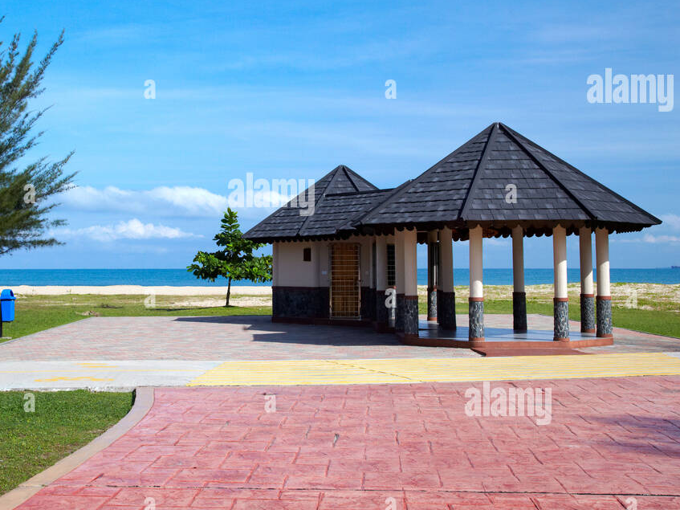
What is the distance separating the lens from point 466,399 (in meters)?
11.3

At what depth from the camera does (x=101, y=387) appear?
1217cm

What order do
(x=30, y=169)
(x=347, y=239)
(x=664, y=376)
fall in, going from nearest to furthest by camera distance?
(x=664, y=376) < (x=347, y=239) < (x=30, y=169)

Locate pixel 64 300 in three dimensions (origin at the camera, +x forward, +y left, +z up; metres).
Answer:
(46.78, 17.46, -2.93)

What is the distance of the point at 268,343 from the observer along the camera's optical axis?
64.4 ft

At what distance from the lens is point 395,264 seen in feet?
70.3

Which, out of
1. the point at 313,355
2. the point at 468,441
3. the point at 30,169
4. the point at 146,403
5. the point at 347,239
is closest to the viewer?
the point at 468,441

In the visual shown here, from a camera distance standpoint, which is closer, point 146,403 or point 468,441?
point 468,441

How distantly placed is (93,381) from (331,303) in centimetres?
1351

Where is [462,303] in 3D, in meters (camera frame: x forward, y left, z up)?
(41.14, -6.49, -2.55)

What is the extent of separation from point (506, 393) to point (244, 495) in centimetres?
626

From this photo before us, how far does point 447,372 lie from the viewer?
14.2 metres

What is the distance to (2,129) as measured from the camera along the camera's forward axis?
106ft

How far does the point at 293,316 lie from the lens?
86.0ft

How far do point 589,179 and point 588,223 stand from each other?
2821mm

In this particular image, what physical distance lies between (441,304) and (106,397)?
1215 centimetres

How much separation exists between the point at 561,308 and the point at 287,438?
11171 millimetres

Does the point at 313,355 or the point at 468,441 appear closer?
the point at 468,441

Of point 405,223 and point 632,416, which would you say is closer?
point 632,416

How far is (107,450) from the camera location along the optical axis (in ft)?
26.1

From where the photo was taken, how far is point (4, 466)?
7.20 metres

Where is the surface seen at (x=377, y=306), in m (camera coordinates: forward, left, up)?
(22.59, -1.10, -1.51)

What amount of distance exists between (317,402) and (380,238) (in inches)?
454
